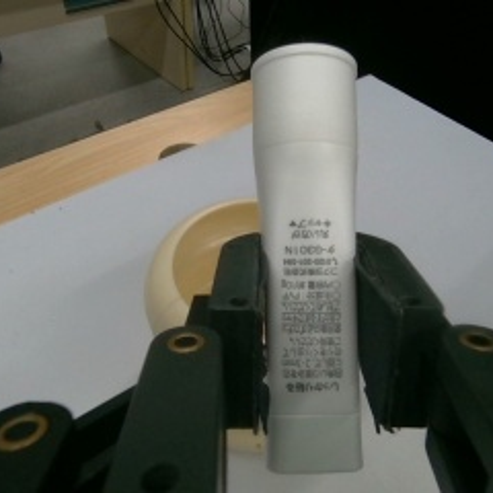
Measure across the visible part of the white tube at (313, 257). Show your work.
True size ≈ 1.6 cm
Edge pixels: (268, 258), (352, 257)
Size in pixels = sqrt((352 - 268)^2 + (258 - 257)^2) = 84 px
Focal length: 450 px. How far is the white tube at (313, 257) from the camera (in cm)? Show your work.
Distance = focal length * true size / size in pixels = 450 * 1.6 / 84 = 8.6 cm
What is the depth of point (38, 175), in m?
0.404
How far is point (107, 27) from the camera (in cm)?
193.9
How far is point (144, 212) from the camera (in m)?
0.350
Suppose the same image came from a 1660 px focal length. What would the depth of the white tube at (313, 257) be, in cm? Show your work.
Distance = focal length * true size / size in pixels = 1660 * 1.6 / 84 = 31.6 cm
